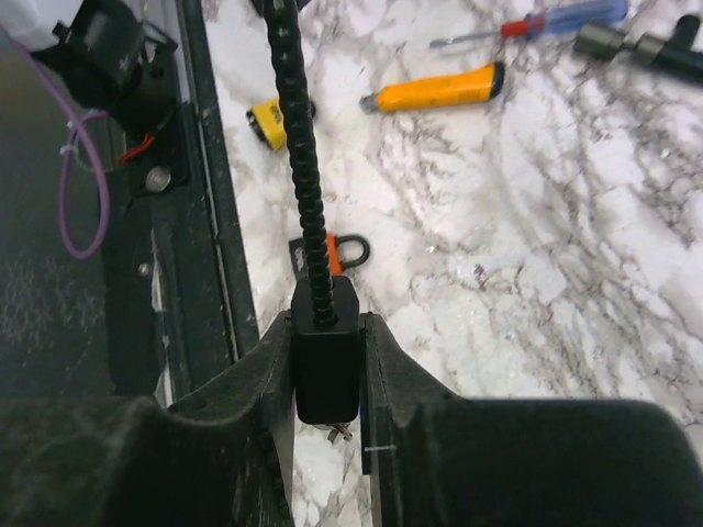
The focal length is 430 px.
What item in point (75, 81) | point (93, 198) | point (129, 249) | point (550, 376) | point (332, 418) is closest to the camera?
point (332, 418)

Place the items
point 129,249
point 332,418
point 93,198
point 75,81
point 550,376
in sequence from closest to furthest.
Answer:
point 332,418 < point 550,376 < point 75,81 < point 129,249 < point 93,198

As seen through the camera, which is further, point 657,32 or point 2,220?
point 2,220

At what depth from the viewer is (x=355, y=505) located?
345 millimetres

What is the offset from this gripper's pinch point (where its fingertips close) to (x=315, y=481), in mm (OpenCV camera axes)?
(-27, 159, 206)

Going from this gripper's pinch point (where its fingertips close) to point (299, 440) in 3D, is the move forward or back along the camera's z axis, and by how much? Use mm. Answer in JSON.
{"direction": "forward", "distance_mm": 218}

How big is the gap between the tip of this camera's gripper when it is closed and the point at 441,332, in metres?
0.24

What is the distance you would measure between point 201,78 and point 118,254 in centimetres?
23.0

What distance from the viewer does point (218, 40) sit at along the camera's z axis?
52.3cm

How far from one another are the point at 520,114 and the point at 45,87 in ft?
1.91

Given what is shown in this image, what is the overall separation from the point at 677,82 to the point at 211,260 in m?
0.48

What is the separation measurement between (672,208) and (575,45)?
0.18m

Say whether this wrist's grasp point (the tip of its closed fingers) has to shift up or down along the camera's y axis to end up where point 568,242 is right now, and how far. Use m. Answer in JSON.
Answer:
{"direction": "up", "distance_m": 0.041}

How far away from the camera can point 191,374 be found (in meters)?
0.40

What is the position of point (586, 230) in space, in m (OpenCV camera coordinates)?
(0.202, -0.032, 0.373)

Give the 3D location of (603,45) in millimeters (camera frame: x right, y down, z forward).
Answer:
(235, -209, 401)

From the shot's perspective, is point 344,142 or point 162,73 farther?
point 162,73

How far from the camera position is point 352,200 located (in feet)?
1.39

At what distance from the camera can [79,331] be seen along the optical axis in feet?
1.43

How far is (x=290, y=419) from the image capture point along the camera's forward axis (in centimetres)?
11.2

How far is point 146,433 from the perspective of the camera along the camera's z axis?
0.04m

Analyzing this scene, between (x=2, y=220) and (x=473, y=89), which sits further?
(x=2, y=220)

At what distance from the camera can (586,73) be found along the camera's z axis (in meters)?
0.42

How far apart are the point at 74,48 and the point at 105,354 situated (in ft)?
0.91

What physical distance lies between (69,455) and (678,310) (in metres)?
0.42

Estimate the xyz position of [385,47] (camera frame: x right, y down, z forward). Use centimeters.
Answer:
(3.3, -24.1, 47.1)

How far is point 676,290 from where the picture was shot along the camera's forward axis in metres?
0.35
